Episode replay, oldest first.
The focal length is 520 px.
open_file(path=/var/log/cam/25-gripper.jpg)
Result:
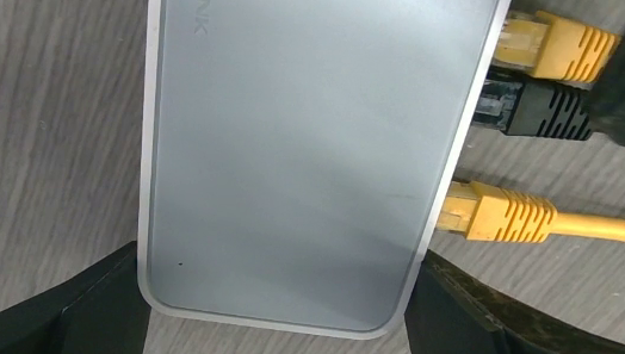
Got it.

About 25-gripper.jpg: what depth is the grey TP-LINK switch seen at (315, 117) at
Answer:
About 4.3 in
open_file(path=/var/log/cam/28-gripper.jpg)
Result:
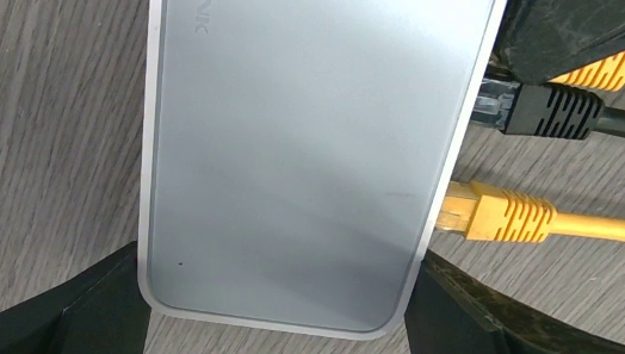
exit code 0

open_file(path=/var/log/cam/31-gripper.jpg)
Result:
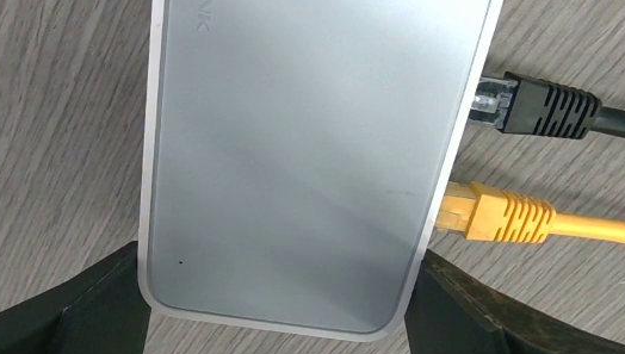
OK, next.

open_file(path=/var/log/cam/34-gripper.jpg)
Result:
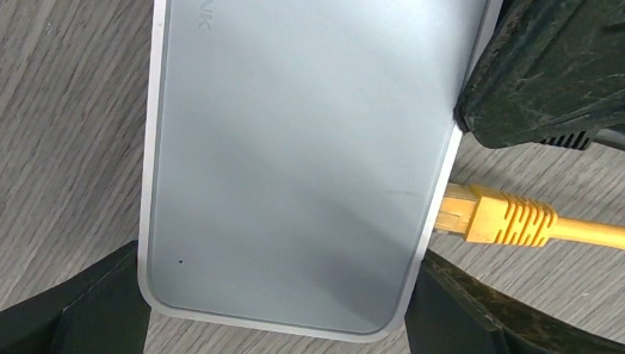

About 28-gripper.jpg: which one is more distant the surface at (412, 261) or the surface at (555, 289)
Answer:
The surface at (555, 289)
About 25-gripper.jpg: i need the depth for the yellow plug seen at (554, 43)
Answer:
About 4.6 in
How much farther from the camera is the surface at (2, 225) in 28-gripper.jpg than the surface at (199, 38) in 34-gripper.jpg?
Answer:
1.5 in
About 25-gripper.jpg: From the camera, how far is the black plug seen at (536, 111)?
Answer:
About 4.9 in
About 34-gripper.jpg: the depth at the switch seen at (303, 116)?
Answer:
About 4.4 in
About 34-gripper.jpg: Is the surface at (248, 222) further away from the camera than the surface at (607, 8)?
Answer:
Yes
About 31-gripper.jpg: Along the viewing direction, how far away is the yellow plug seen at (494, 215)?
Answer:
About 5.3 in
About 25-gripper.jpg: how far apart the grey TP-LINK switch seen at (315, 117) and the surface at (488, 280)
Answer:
About 3.4 in
